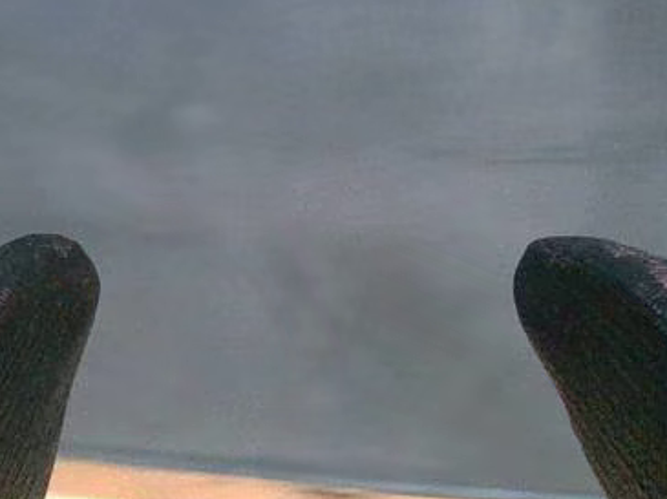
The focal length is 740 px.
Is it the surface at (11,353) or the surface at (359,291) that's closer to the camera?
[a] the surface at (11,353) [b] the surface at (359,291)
[a] the surface at (11,353)
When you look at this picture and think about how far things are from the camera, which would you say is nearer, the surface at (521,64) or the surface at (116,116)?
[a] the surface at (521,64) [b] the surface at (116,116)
[a] the surface at (521,64)
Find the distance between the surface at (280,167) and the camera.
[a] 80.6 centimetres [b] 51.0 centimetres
[b] 51.0 centimetres
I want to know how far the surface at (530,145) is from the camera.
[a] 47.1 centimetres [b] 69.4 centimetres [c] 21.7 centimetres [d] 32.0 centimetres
[a] 47.1 centimetres
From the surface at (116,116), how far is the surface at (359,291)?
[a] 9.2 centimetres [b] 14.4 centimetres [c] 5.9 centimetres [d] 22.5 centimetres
[d] 22.5 centimetres
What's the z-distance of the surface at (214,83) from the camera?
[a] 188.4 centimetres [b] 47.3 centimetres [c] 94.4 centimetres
[b] 47.3 centimetres
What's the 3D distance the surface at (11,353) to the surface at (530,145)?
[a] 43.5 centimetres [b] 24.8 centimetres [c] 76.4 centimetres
[a] 43.5 centimetres
